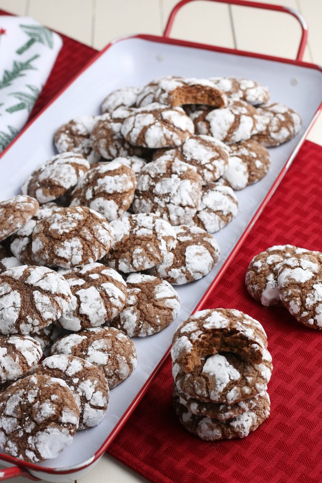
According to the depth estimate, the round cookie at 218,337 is forty-nine centimetres from the camera.
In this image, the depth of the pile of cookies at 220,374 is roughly forty-nine centimetres.
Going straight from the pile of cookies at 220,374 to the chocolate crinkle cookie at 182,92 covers twenty-seven centimetres.
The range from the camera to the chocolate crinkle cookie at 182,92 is sixty-seven centimetres.
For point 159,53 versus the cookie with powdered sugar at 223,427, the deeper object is point 159,53.
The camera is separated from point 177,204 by sixty-one centimetres.
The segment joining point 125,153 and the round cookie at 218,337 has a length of twenty-two centimetres.
